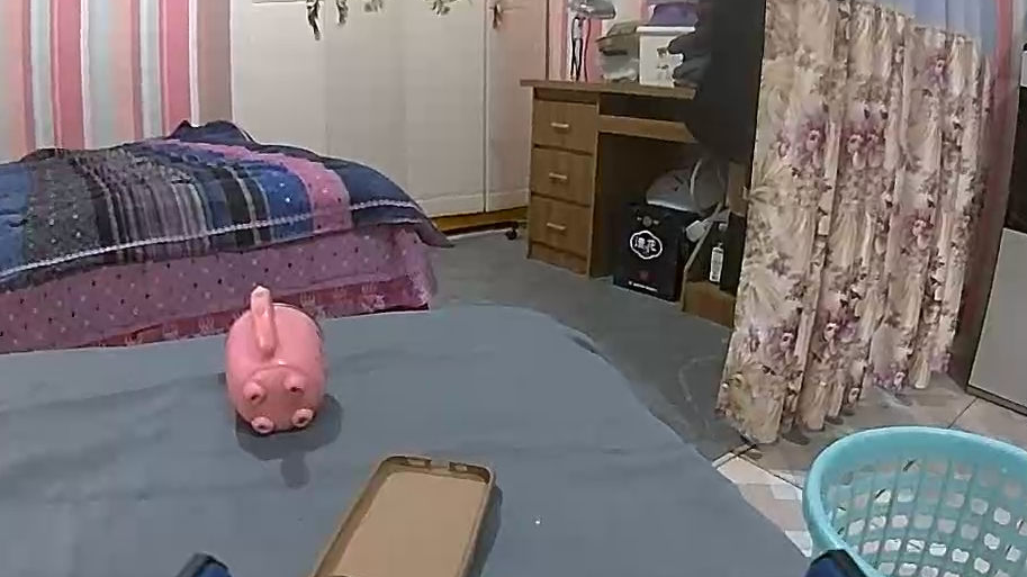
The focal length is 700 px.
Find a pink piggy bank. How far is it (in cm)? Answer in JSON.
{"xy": [272, 343], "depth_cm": 45.3}
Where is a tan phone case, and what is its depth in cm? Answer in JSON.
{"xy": [410, 531], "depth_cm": 37.7}
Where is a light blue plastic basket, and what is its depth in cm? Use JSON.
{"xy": [991, 547], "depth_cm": 45.3}
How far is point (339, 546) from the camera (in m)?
0.359
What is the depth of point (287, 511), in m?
0.391
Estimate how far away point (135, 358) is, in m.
0.562
